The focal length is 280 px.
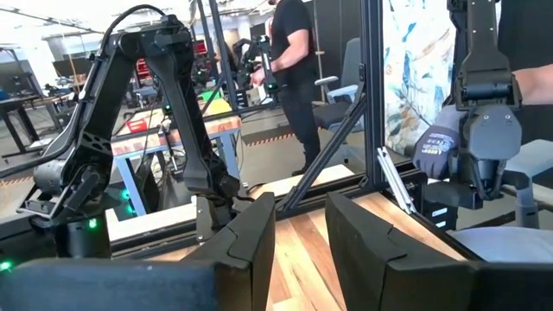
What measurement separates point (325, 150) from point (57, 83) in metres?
5.715

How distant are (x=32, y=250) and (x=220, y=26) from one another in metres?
1.473

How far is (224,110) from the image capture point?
178.4cm

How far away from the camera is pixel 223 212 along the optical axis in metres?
0.588

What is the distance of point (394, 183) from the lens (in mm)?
607

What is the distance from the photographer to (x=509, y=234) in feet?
2.193

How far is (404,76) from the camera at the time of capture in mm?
2518

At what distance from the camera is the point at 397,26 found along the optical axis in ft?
8.265

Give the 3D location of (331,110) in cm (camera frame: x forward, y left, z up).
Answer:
(254.8, -48.3, 43.5)

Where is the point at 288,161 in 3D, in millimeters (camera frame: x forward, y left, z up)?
(3041, -107, -43)

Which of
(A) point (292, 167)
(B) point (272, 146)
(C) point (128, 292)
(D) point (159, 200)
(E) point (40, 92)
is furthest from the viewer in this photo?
(E) point (40, 92)

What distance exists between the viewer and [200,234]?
0.580 m

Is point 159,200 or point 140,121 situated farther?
point 159,200

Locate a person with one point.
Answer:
[290,78]

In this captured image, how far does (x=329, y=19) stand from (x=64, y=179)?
4.068 m

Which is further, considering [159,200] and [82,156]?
[159,200]

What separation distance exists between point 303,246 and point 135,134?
139.2cm

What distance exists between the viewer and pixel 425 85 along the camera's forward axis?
2.284 m
